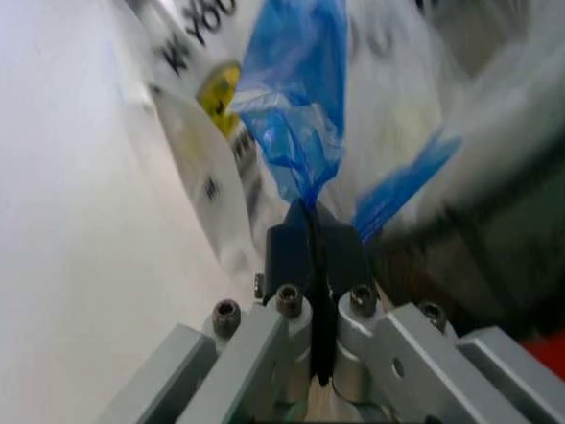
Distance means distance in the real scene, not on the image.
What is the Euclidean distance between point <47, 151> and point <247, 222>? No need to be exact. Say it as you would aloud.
twenty-seven centimetres

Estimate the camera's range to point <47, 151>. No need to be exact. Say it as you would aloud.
thirty-nine centimetres

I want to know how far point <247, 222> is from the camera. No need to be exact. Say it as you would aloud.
forty-eight centimetres

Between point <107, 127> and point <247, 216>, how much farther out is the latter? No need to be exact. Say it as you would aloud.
seven centimetres

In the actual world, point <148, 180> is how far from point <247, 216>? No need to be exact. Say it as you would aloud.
fifteen centimetres

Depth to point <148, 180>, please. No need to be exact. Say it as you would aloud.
forty-four centimetres

